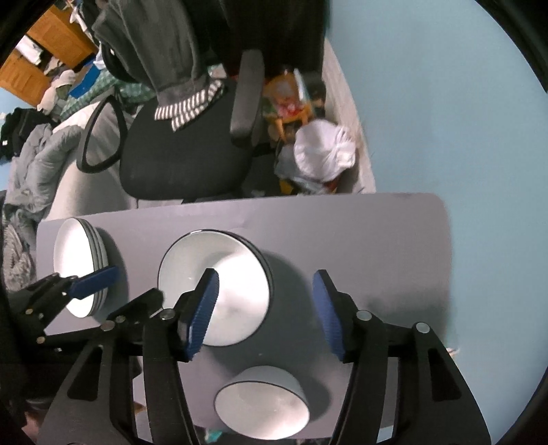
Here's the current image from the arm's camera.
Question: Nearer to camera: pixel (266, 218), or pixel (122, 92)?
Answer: Pixel (266, 218).

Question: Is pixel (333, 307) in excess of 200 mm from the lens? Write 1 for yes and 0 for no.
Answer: 0

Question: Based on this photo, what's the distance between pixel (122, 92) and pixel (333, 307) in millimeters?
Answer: Approx. 1642 mm.

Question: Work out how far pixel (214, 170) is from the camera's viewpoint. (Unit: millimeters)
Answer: Approx. 507 mm.

